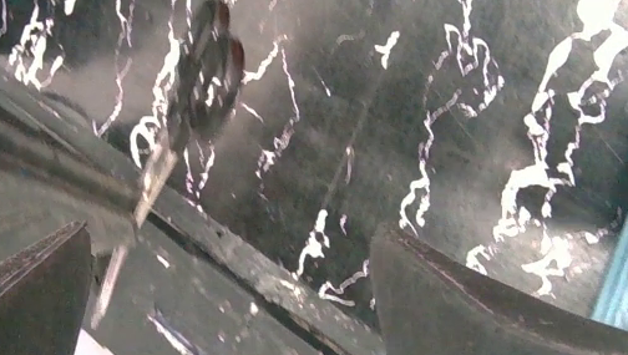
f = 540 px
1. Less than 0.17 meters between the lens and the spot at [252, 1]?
No
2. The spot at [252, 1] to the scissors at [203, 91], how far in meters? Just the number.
0.060
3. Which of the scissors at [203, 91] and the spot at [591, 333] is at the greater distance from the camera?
scissors at [203, 91]
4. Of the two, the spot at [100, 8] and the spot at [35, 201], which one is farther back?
spot at [100, 8]
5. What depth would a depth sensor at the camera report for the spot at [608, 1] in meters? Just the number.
0.208
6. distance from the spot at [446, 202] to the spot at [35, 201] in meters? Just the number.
0.172
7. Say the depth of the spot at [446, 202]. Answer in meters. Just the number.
0.251
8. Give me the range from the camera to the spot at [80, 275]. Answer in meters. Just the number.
0.127
